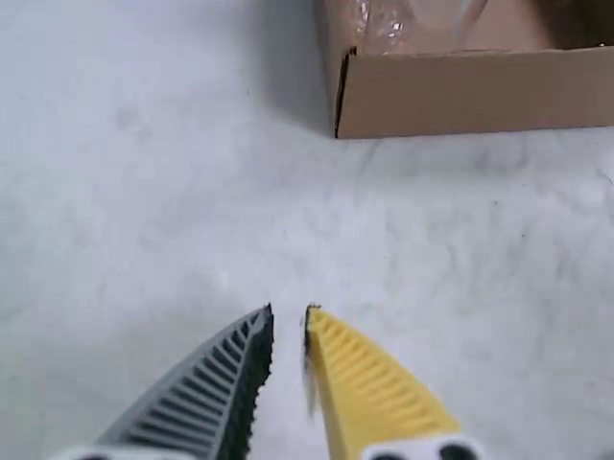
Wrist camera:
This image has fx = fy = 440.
Report the depth value at the cardboard box @ (460,91). Answer in metres. Round it. Leave out the unit. 0.21
What's the camera's distance to pixel (571,145)? Answer in metres. Round it. Leave out the unit. 0.23
Distance from camera: which is greater, pixel (148,15) or pixel (577,300)? pixel (148,15)
